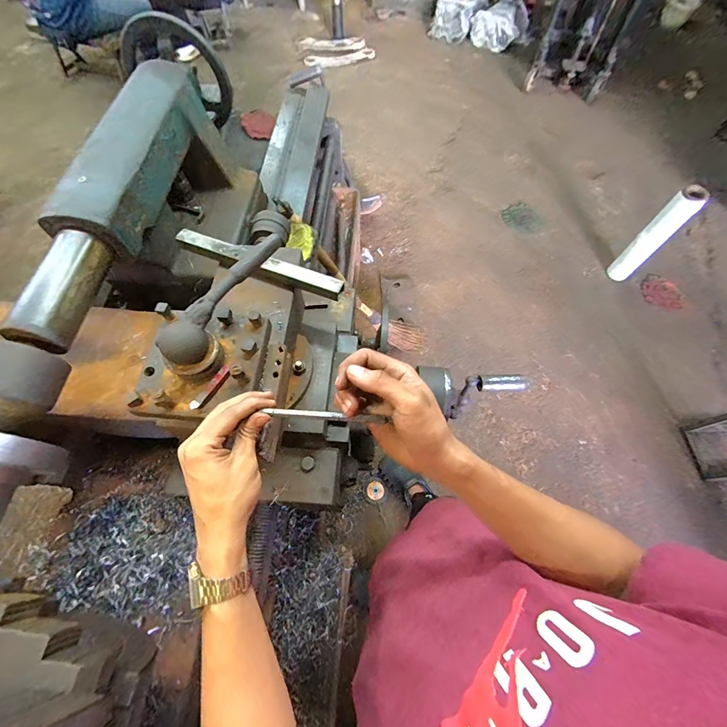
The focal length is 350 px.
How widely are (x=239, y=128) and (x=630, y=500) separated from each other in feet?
6.587

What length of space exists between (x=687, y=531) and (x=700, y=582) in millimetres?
1591

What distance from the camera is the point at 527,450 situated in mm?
1458

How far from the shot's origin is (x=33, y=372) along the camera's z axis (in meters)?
0.441

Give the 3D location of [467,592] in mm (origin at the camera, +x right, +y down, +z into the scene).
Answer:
(104, 230, 350)

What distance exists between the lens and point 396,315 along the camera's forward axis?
1.785 m

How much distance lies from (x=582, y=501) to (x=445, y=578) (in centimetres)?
127.2

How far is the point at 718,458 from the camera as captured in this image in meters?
1.412

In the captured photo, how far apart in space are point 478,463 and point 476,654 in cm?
14.7

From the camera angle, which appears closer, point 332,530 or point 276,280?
point 276,280

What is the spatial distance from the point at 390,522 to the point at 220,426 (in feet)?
3.904

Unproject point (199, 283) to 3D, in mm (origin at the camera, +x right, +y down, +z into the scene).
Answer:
(-326, -159, 696)

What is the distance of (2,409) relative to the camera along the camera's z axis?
0.423 m

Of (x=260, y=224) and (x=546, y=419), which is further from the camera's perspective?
(x=546, y=419)

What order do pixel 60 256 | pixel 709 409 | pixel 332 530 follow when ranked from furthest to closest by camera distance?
pixel 709 409, pixel 332 530, pixel 60 256

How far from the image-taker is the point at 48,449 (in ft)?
1.379

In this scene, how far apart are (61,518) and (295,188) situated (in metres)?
0.929

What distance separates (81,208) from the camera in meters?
0.516

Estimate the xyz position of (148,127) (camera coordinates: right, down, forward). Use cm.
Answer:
(-37.1, -40.7, 60.2)

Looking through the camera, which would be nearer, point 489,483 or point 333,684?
point 489,483

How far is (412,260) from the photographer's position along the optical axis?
181.3 centimetres

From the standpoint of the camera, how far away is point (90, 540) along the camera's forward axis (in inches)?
25.93

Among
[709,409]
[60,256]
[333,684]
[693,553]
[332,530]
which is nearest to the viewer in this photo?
[693,553]
